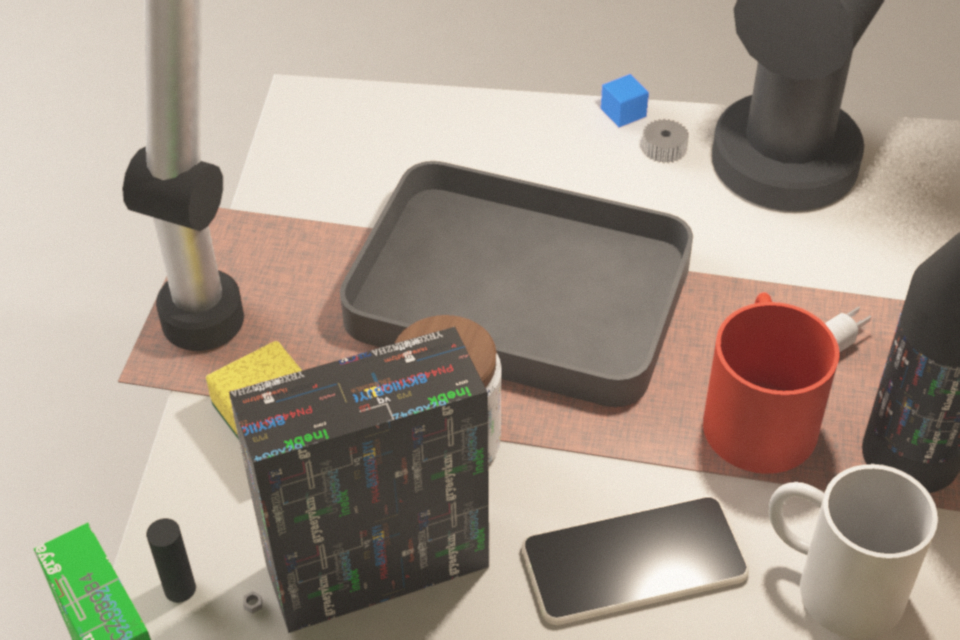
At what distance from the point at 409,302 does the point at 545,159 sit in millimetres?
221

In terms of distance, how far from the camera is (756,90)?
4.320 ft

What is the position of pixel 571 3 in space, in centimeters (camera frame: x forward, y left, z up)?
(283.8, -17.4, 60.2)

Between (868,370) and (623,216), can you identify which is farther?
(623,216)

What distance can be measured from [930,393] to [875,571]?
0.14 m

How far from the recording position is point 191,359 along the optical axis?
4.049 feet

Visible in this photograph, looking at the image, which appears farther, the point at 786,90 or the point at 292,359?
the point at 786,90

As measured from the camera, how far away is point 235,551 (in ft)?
3.65

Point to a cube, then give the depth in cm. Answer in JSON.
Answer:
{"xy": [624, 100], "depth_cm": 140.1}

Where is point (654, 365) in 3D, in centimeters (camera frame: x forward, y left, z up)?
(121.4, -14.2, -3.7)

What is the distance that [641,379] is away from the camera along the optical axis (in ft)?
3.88

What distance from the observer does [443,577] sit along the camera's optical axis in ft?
3.56

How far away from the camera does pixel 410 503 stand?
1.00 m

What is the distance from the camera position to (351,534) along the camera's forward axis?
1004 millimetres

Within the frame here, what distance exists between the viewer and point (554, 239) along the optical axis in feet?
4.33

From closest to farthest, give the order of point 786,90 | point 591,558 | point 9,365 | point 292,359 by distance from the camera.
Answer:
point 591,558 → point 292,359 → point 786,90 → point 9,365

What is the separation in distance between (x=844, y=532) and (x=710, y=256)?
31.4cm

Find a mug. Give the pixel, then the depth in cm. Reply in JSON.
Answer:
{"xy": [850, 572], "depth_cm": 100.3}

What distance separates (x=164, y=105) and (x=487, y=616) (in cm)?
43.8
